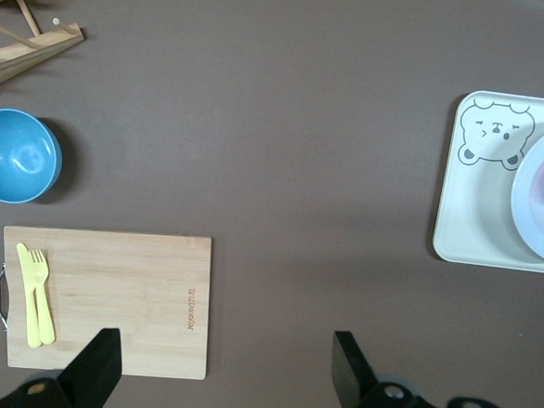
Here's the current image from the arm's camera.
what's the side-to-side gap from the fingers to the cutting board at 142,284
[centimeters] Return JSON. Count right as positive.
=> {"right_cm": -16.3}
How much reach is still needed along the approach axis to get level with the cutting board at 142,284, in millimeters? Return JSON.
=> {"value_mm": 406}
